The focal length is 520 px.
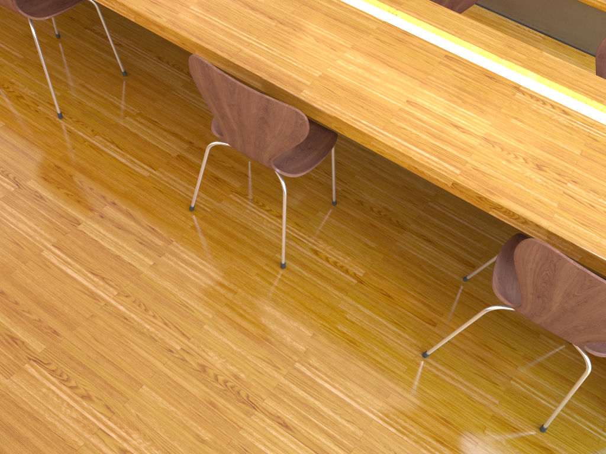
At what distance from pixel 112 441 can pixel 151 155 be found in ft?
3.55

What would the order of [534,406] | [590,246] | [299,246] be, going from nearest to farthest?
[590,246]
[534,406]
[299,246]

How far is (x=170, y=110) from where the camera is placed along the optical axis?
88.1 inches

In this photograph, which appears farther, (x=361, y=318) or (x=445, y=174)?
(x=361, y=318)

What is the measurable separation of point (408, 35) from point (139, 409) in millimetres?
1433

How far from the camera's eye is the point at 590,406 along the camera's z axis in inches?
66.6

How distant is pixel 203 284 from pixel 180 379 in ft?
1.08

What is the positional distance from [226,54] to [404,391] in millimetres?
1163

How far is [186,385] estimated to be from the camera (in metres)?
1.56

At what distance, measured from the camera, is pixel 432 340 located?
1.76m

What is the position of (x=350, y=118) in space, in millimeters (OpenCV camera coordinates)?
(130, -300, 1451)

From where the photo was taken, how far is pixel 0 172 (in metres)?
1.93

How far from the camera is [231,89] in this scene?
1.37 metres

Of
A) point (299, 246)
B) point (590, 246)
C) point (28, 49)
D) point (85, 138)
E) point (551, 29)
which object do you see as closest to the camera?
point (590, 246)

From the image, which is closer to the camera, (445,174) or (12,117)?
(445,174)

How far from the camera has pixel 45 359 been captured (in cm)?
155

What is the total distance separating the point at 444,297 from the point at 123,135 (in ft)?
4.58

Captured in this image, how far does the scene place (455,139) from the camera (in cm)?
146

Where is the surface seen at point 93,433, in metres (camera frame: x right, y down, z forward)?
(-0.58, 0.57, 1.45)

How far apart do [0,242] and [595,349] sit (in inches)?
72.3

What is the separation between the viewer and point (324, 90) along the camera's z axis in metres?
1.51

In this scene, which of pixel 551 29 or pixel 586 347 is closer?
pixel 586 347

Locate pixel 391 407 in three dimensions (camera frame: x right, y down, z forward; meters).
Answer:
(0.27, 0.55, 1.60)
